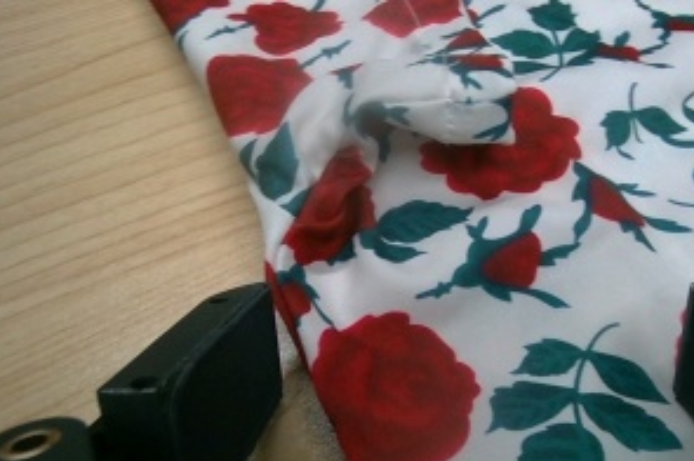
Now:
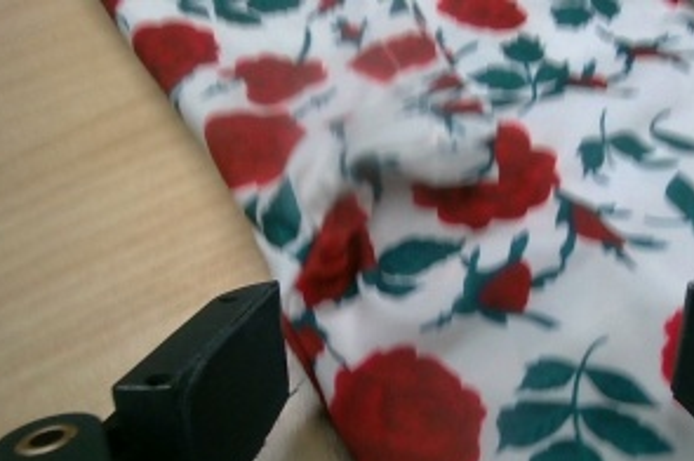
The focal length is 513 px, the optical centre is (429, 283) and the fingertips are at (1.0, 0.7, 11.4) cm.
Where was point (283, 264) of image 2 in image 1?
[275, 215]
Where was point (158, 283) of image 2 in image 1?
[147, 230]
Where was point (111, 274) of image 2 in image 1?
[99, 217]
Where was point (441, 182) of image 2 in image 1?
[451, 137]
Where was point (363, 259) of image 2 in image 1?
[362, 220]
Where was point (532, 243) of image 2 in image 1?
[545, 218]
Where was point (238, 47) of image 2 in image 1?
out of view
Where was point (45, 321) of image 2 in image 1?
[25, 260]
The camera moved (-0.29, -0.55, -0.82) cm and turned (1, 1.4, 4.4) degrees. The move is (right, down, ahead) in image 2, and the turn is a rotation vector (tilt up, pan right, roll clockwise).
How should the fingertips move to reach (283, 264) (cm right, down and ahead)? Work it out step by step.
Match in image 1: (275, 215)
Lens distortion: small
Corrected for the turn = (275, 215) rotated by (-1, -1.4, -4.4) degrees = (257, 236)
Shift in y = 236 − 264 = -28 px
Pixels from centre = 236 − 283 = -47 px
Depth = (focal length × move down − pixels from centre × move ahead) / shift = (513 × (-0.55) − (-47) × (-0.82)) / (-28) = (-282.15 − 38.54) / (-28) = -320.69 / (-28) = 11.5 cm
Right of the camera = (x − centre x) × depth / focal length = (283 − 429) × 11.5 / 513 = -3.3 cm
Down from the camera = (y − centre y) × depth / focal length = (264 − 283) × 11.5 / 513 = -0.4 cm
Offset = (right, down, depth) − fingertips = (-3.3, -0.4, 11.5) − (1.0, 0.7, 11.4) = (-4.3, -1.1, 0.1) cm
Would closing now pinch that exact spot? maybe
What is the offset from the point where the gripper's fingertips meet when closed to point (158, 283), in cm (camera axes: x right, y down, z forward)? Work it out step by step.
Match in image 1: (147, 230)
Lens distortion: small
Corrected for the turn = (147, 230) rotated by (-1, -1.4, -4.4) degrees = (128, 261)
Shift in x = 128 − 158 = -30 px
Pixels from centre = 128 − 429 = -301 px
Depth = (focal length × move right − pixels from centre × move ahead) / shift = (513 × (-0.29) − (-301) × (-0.82)) / (-30) = (-148.77 − 246.82) / (-30) = -395.59 / (-30) = 13.2 cm
Right of the camera = (x − centre x) × depth / focal length = (158 − 429) × 13.2 / 513 = -7.0 cm
Down from the camera = (y − centre y) × depth / focal length = (283 − 283) × 13.2 / 513 = 0.0 cm
Offset = (right, down, depth) − fingertips = (-7.0, 0.0, 13.2) − (1.0, 0.7, 11.4) = (-8.0, -0.7, 1.8) cm
Would closing now pinch that exact spot? no
